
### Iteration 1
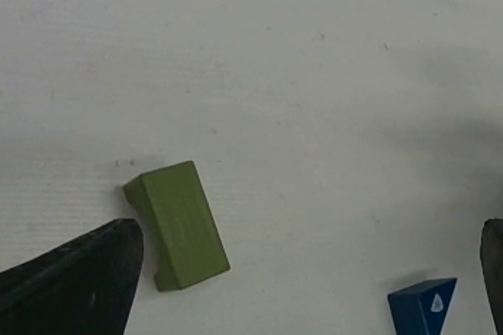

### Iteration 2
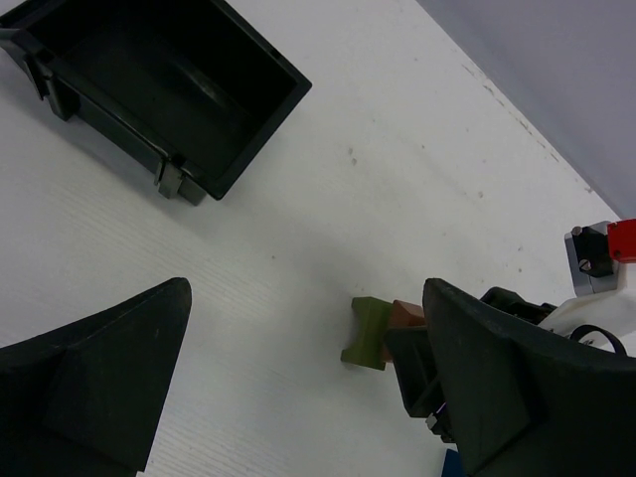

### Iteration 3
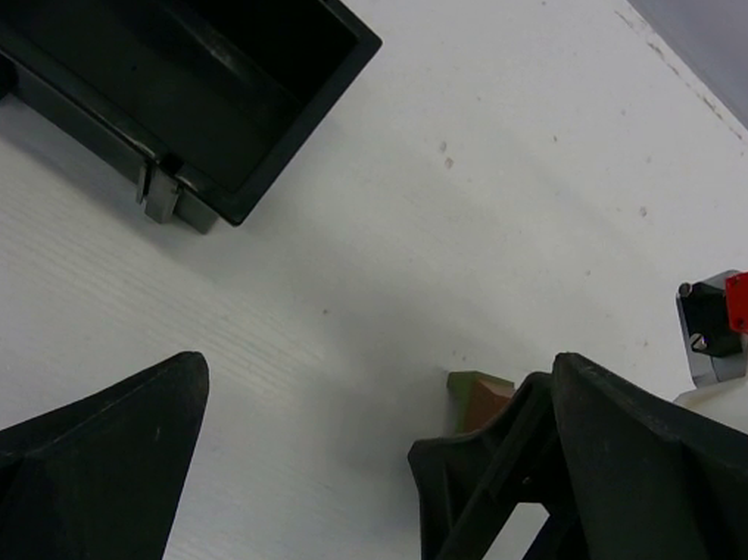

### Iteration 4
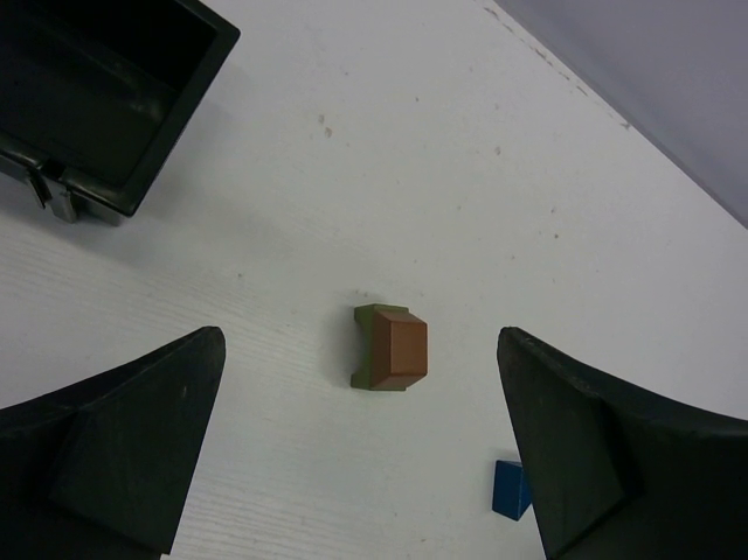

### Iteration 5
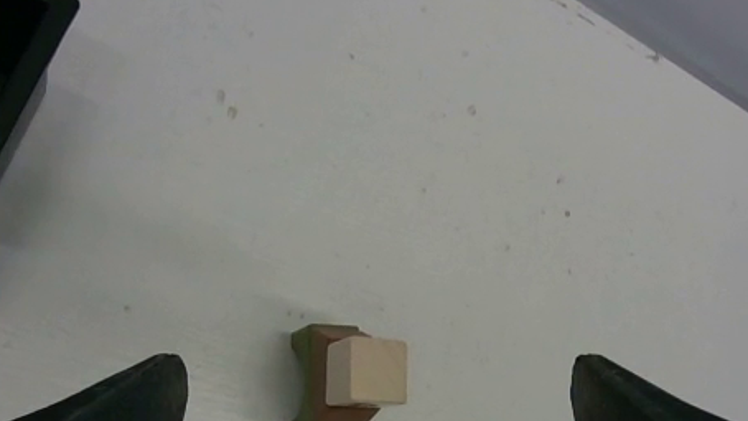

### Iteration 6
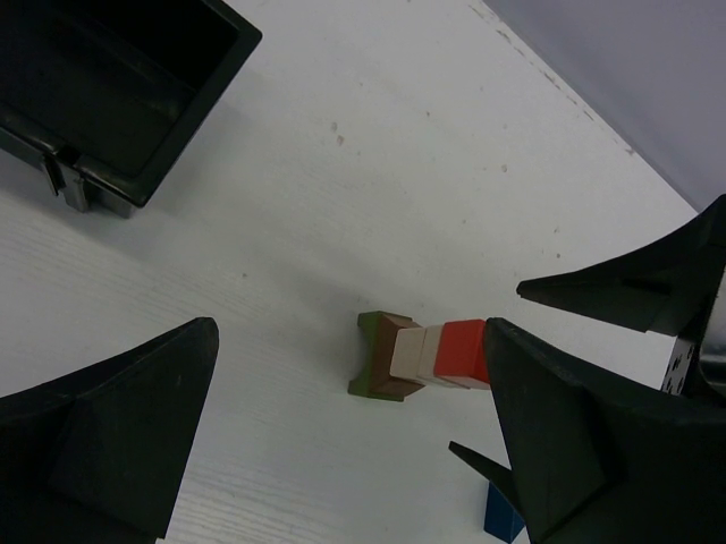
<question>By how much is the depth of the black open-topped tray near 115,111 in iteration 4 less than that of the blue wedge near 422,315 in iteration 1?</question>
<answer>8.4 cm.</answer>
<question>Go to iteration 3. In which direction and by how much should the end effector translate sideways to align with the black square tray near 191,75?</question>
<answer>10.6 cm left.</answer>
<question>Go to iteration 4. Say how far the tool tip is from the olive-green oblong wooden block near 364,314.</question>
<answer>18.2 cm.</answer>
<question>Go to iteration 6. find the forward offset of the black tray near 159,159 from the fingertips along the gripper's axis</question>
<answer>9.7 cm.</answer>
